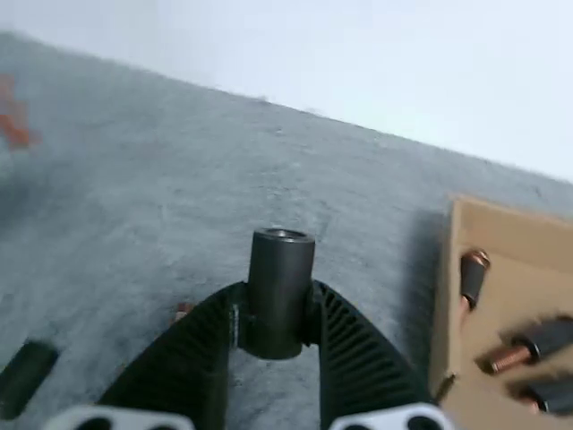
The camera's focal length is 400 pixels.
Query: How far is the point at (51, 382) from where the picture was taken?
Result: That's 0.199 m.
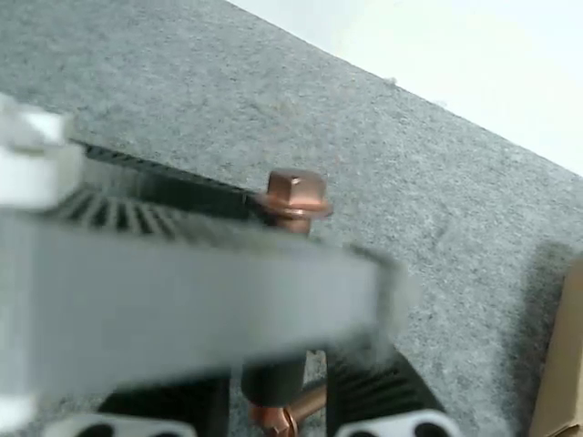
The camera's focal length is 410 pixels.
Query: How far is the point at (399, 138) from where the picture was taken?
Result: That's 0.385 m.
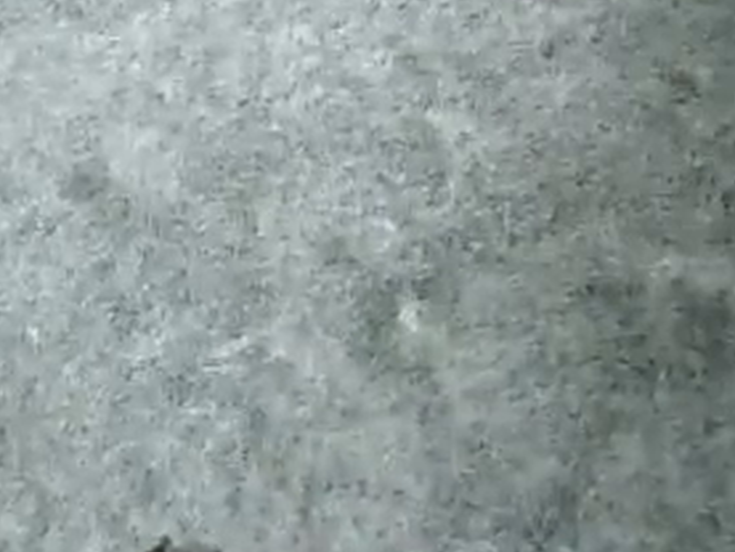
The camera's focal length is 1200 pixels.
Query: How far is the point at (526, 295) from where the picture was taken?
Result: That's 0.198 m.
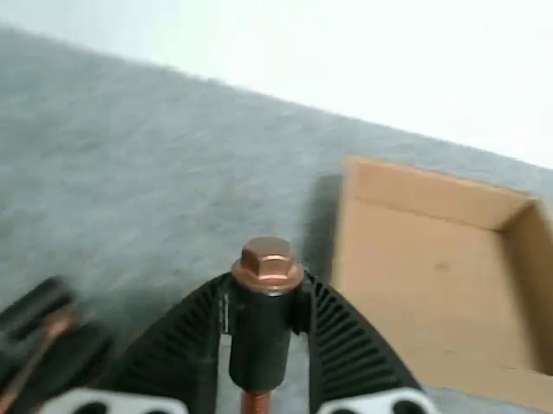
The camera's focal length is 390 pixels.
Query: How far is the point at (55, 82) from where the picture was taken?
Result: That's 0.396 m.
